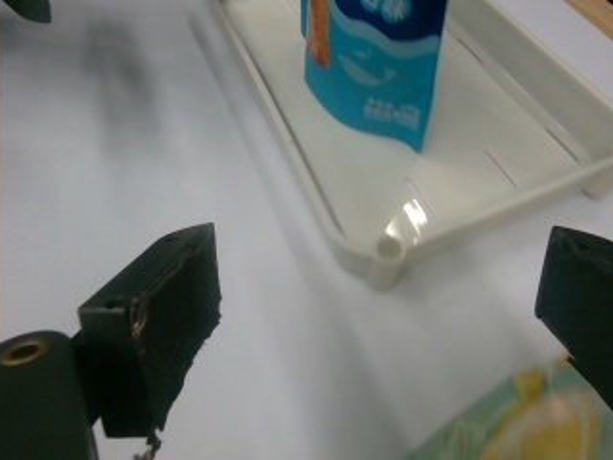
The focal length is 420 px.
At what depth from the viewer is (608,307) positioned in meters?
0.070

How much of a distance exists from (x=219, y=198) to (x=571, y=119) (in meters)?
0.250

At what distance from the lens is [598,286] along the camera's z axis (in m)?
0.072

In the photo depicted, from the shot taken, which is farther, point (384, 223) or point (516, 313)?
point (384, 223)

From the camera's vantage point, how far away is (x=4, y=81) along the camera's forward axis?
33.3 cm

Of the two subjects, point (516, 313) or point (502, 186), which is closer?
point (516, 313)

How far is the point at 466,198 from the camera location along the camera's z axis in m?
0.262

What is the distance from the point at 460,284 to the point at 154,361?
0.199m

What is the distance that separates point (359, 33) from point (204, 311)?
197 millimetres

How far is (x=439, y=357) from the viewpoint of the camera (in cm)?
21.2

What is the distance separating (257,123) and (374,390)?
0.197 m

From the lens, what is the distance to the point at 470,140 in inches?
11.34

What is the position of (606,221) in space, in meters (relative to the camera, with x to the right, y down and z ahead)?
(0.193, -0.006, 0.254)

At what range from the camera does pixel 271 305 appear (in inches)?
9.08

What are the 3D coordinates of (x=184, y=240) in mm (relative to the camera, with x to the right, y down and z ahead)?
(-25, 2, 89)

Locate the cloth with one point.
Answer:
(506, 422)

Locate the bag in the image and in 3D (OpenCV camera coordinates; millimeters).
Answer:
[376, 62], at (41, -97, 237)

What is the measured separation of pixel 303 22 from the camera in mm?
326

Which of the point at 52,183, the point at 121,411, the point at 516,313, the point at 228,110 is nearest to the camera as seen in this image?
the point at 121,411
